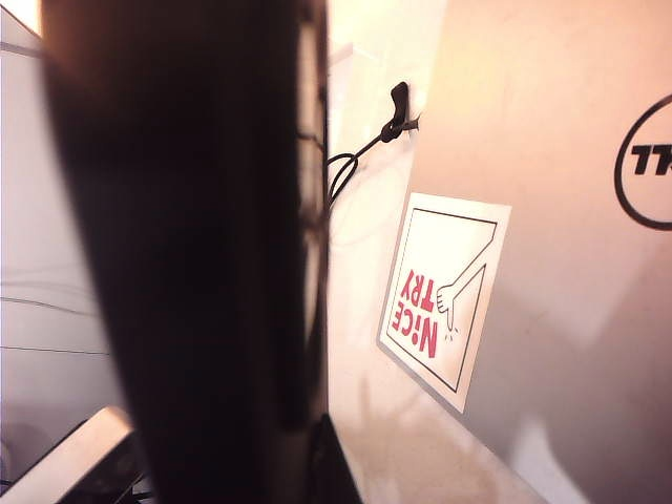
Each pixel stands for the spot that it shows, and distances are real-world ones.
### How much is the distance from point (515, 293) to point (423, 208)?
Approx. 89 mm.

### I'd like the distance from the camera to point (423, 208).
Approx. 263 mm.

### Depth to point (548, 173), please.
Approx. 179 mm.

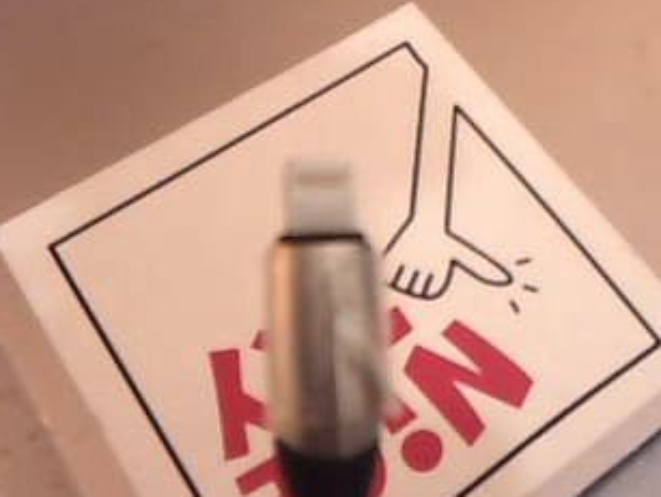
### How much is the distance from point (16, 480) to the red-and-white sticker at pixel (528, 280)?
Approx. 97 mm.

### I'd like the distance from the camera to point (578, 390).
Approx. 160 mm.

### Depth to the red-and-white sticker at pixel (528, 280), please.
Approx. 169 mm.

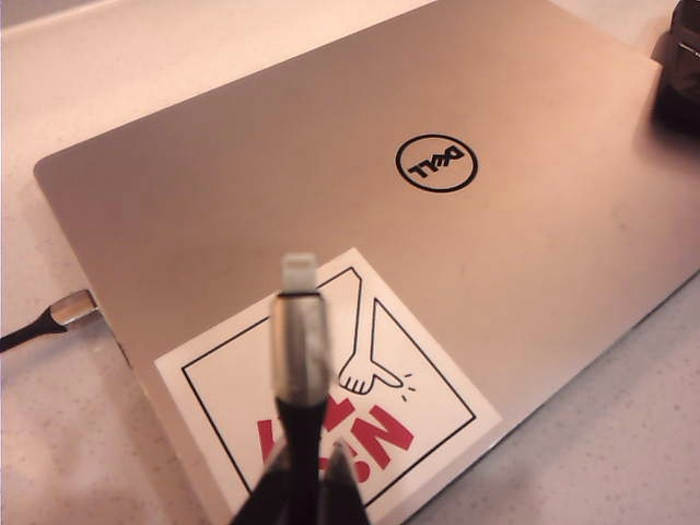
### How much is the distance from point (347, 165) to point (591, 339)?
Approx. 133 mm.

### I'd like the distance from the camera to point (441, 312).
Approx. 198 mm.

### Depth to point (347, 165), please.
Approx. 243 mm.

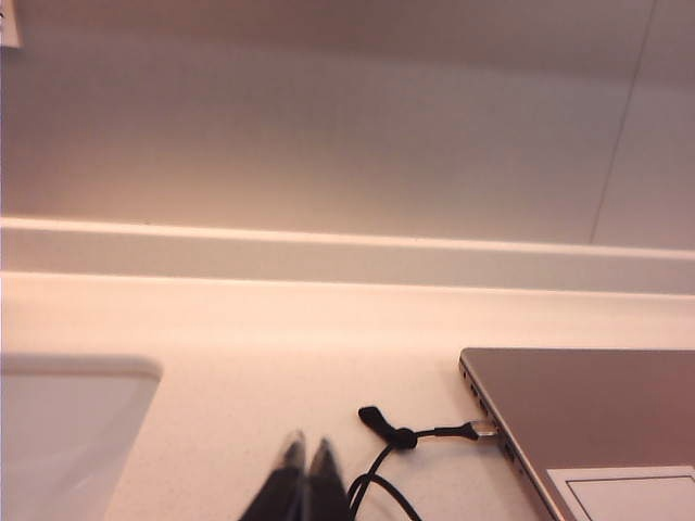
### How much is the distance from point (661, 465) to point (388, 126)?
Approx. 365 mm.

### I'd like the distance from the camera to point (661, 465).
Approx. 287 mm.

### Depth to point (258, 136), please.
Approx. 491 mm.

